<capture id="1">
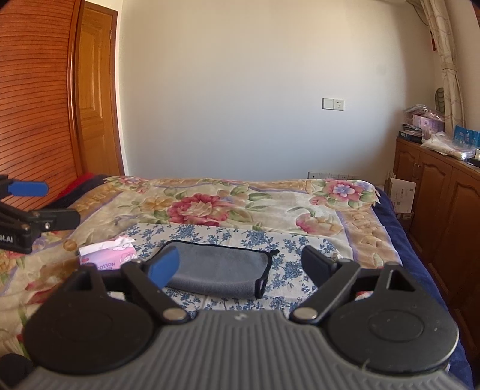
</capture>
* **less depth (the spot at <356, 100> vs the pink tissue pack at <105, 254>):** pink tissue pack at <105, 254>
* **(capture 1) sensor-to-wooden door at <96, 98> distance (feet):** 5
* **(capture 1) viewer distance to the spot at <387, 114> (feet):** 5
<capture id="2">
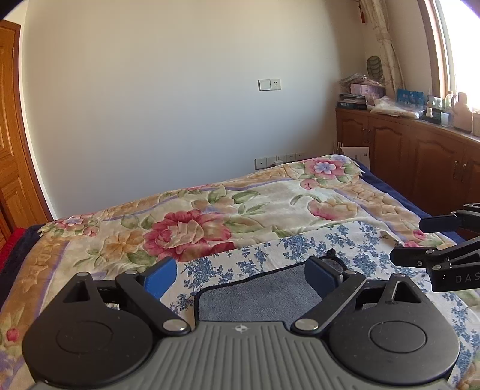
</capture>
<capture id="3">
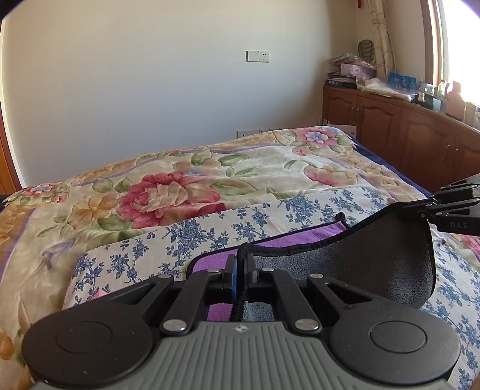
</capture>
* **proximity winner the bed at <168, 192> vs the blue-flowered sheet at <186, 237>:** blue-flowered sheet
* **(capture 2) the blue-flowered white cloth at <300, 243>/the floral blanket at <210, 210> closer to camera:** blue-flowered white cloth
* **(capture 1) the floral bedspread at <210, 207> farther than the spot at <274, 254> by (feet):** 1
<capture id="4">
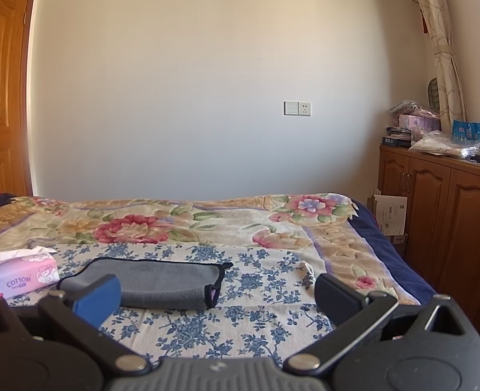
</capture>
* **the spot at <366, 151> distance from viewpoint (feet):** 6
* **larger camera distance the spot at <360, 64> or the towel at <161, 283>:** spot at <360, 64>
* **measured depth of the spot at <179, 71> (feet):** 6
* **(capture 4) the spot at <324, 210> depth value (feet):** 3
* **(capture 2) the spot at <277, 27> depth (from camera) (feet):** 4
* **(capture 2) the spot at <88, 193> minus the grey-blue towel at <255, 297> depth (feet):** 3
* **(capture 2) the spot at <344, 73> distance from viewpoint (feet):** 5
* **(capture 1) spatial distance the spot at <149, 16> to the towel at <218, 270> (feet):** 7
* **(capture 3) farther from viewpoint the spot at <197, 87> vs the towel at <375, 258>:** spot at <197, 87>
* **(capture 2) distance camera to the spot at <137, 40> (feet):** 3
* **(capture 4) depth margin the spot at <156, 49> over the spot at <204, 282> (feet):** 4
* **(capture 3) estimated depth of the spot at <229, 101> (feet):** 5
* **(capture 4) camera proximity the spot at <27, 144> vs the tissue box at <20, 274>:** tissue box at <20, 274>
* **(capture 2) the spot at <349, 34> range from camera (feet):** 4
